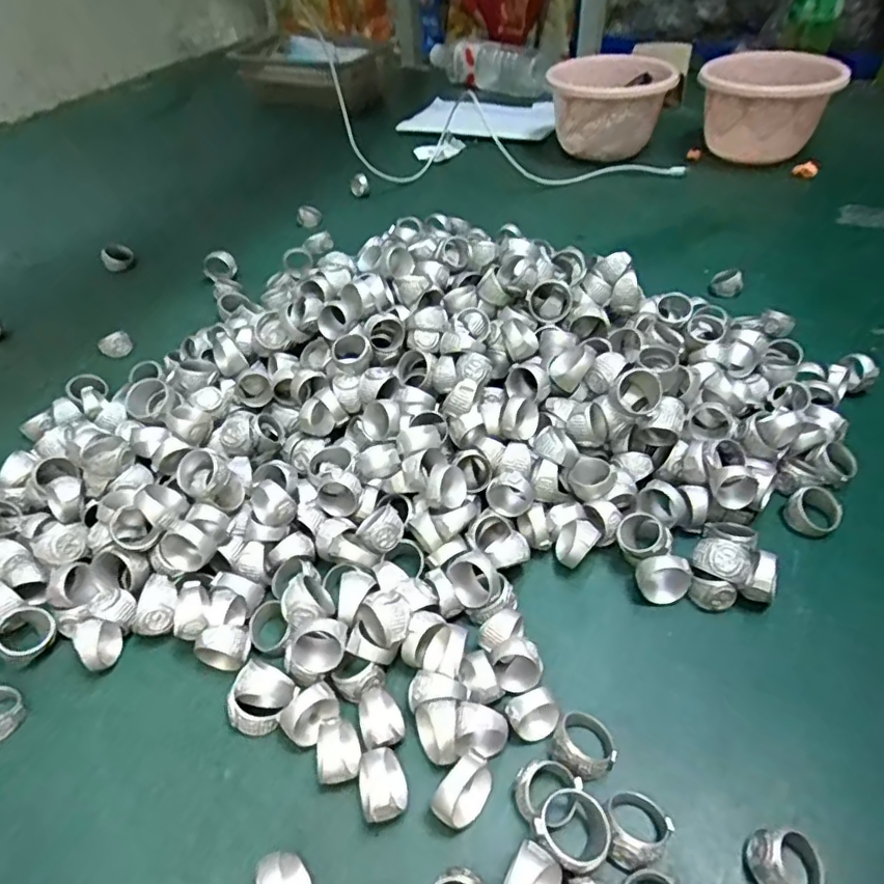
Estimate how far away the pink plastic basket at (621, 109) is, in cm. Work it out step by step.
Edges: (545, 77), (680, 77)
Real size ≈ 17.1 cm
Size in the image = 680 - 545 = 135 px
Focal length ≈ 610 px
Distance = focal length · real size / size in the image = 610 · 17.1 / 135 = 77.3 cm
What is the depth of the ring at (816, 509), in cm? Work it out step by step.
Edges: (782, 512), (843, 512)
Real size ≈ 3.5 cm
Size in the image = 843 - 782 = 61 px
Distance = focal length · real size / size in the image = 610 · 3.5 / 61 = 35.0 cm
